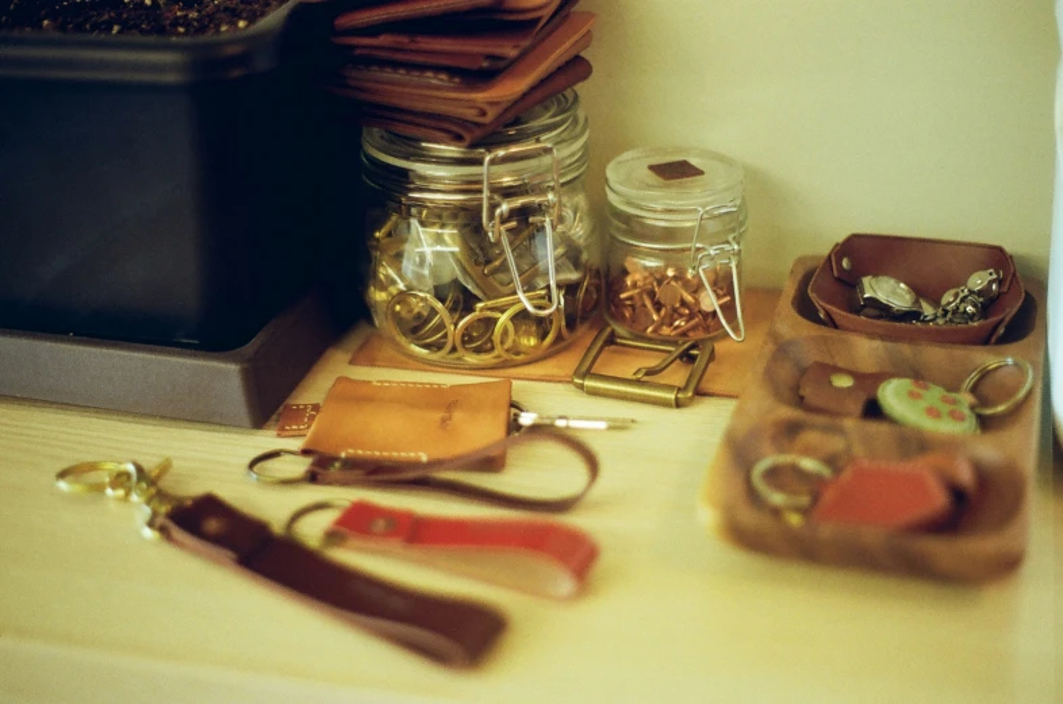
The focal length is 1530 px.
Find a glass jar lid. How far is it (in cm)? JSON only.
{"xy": [468, 162], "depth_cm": 60.2}
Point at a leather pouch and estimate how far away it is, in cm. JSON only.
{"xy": [468, 85], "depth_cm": 57.2}
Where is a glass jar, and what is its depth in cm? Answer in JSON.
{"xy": [484, 239], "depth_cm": 61.4}
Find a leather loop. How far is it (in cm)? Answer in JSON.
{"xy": [333, 584], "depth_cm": 50.2}
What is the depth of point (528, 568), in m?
0.508
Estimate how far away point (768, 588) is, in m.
0.495
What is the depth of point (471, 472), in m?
0.554
